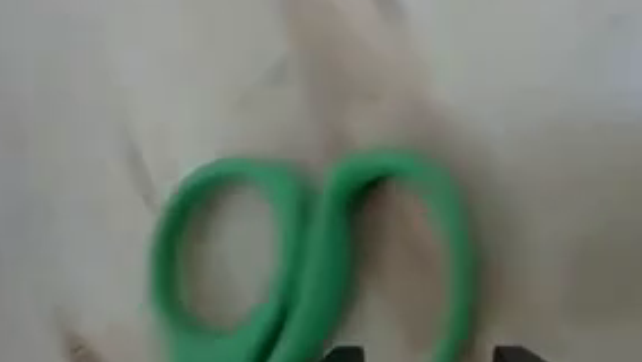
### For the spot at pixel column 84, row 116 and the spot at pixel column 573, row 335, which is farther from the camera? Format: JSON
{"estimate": "spot at pixel column 84, row 116"}

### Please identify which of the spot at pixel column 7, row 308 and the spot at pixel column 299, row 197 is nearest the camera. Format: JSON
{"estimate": "spot at pixel column 299, row 197"}

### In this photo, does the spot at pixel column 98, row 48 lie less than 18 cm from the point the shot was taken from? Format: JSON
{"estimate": true}

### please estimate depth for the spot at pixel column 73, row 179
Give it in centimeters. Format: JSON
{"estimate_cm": 14.4}

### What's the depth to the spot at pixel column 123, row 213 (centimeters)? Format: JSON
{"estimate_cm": 14.1}

